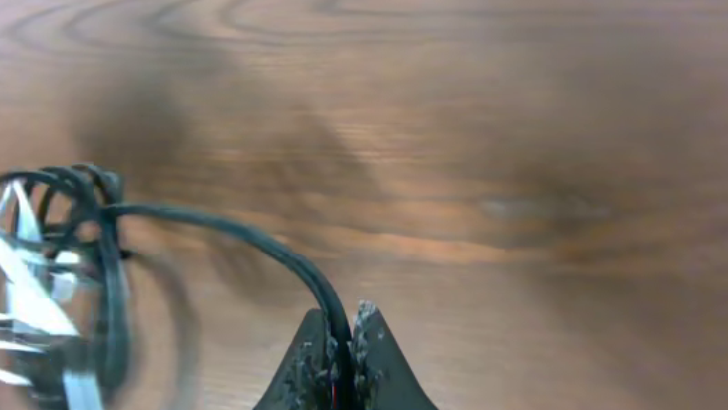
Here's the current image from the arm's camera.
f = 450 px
1. what depth is the spot at pixel (x=233, y=217) at
Options: 23.5cm | 36.1cm
36.1cm
2. camera to the spot at pixel (x=131, y=0) distance pls
Options: 4.6cm | 10.1cm | 48.0cm | 22.0cm
48.0cm
3. Please tell me the depth of the spot at pixel (x=141, y=53) as seen from the camera.
Options: 44.8cm | 20.9cm
44.8cm
4. What distance separates the spot at pixel (x=417, y=220) from the camera?
Options: 33.5cm | 183.1cm | 103.9cm | 59.0cm
33.5cm
5. How far off is the spot at pixel (x=663, y=124) from whoever took this picture?
Options: 32.9cm | 18.0cm
32.9cm
6. Let me know the depth of the spot at pixel (x=554, y=158).
Options: 33.4cm | 18.2cm
33.4cm
7. Quick check: how far is the spot at pixel (x=663, y=124) from the spot at pixel (x=539, y=28)?
Options: 38.7cm | 26.2cm | 12.1cm | 17.8cm
12.1cm
